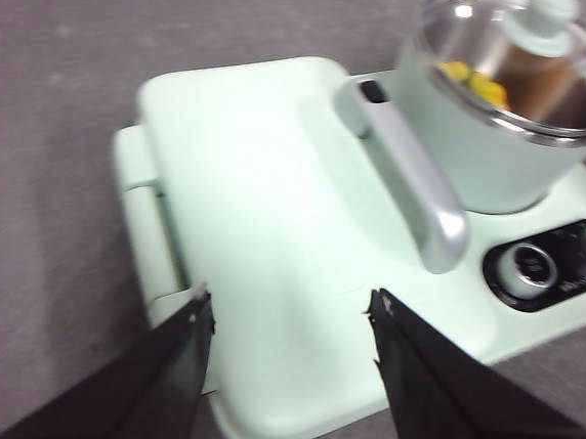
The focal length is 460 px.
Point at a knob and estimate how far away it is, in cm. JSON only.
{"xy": [526, 269], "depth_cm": 31.2}
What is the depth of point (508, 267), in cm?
31.4
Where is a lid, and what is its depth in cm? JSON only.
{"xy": [539, 75], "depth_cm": 37.4}
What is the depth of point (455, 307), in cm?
27.3
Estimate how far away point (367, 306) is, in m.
0.261
